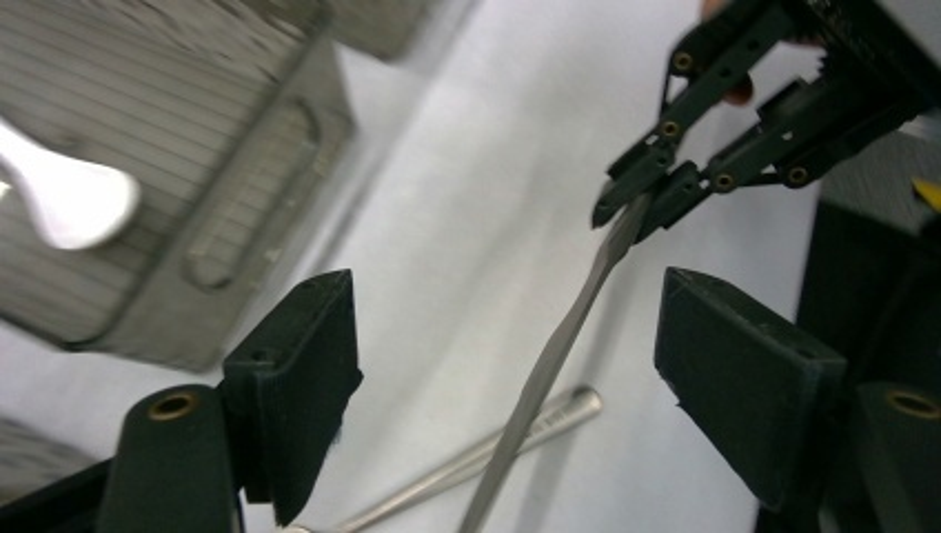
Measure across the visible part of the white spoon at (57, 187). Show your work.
Actual span ~ 3.8 cm
Edge pixels: (38, 232), (70, 159)
Span in pixels = sqrt((70 - 38)**2 + (232 - 159)**2) = 80 px
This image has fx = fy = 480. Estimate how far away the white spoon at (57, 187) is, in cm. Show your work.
Distance = focal length * actual span / span in pixels = 480 * 3.8 / 80 = 22.8 cm
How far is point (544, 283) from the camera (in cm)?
23.4
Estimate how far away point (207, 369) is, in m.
0.212
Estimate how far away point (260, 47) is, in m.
0.235
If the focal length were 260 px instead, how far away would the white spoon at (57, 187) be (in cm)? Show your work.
Distance = focal length * actual span / span in pixels = 260 * 3.8 / 80 = 12.3 cm
